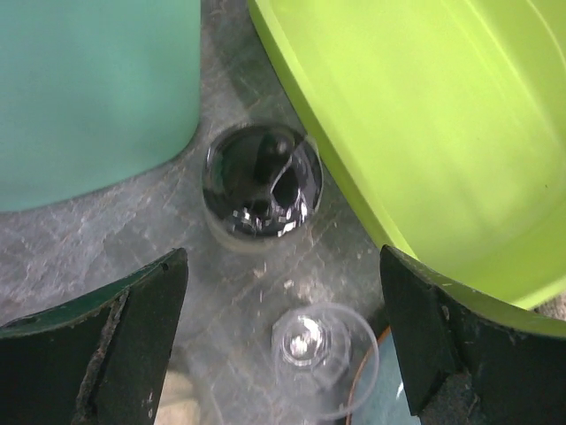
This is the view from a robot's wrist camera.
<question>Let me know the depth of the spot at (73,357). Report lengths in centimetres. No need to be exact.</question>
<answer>7</answer>
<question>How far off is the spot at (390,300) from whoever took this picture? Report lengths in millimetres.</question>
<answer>135</answer>
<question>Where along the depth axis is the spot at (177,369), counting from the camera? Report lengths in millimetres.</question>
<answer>248</answer>
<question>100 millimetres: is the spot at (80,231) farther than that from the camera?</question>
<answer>yes</answer>
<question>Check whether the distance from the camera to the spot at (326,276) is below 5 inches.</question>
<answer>no</answer>
